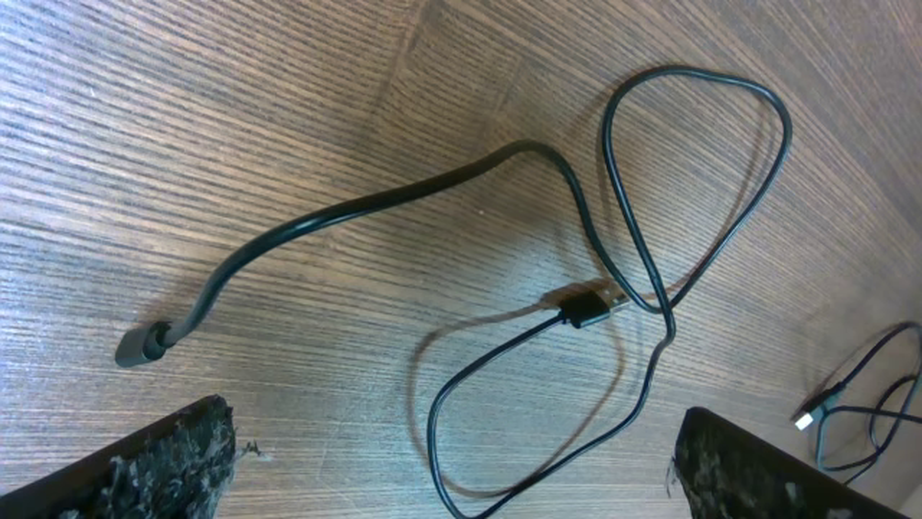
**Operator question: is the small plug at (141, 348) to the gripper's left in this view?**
Yes.

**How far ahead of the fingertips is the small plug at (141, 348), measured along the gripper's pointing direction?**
For the fingertips to be even with the small plug at (141, 348), the arm must advance 0.041 meters.

